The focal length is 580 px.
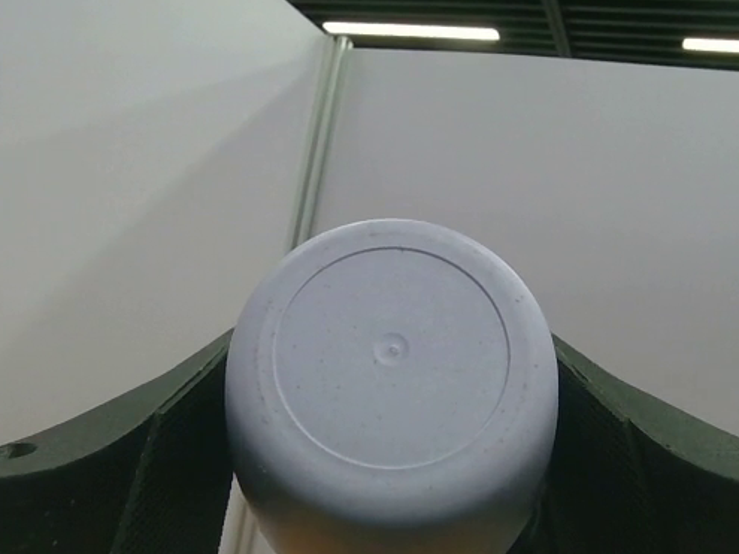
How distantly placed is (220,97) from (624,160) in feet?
1.693

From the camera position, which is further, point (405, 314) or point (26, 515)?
point (405, 314)

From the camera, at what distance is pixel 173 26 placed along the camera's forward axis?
0.625 m

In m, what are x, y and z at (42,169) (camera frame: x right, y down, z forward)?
(-0.290, -0.096, 0.526)

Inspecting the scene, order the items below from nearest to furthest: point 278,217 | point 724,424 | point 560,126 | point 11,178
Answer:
point 11,178, point 724,424, point 560,126, point 278,217

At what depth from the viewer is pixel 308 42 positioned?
0.852 m

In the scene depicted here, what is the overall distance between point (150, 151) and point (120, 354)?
8.83 inches

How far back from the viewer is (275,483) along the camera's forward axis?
3.75 inches

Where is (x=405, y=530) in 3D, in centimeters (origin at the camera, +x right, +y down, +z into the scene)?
(0.6, 3.9, 9.0)

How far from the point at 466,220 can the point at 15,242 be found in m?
0.537

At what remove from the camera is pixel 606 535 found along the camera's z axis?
0.099m

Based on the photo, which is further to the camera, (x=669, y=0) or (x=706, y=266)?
(x=669, y=0)

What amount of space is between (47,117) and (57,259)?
130 mm

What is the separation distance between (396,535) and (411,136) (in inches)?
31.66

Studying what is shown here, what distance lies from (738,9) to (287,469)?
3.202m

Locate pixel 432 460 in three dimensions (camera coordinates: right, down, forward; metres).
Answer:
(0.010, 0.029, 0.091)

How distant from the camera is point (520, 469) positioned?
3.70 inches

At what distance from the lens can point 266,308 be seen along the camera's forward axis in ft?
0.348

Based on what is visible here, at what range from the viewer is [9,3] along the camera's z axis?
0.471 m

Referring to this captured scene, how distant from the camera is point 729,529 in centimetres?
6.4

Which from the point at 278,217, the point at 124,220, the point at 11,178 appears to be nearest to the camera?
the point at 11,178

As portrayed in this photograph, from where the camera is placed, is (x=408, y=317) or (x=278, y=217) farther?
(x=278, y=217)

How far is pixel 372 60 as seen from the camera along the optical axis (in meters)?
0.887
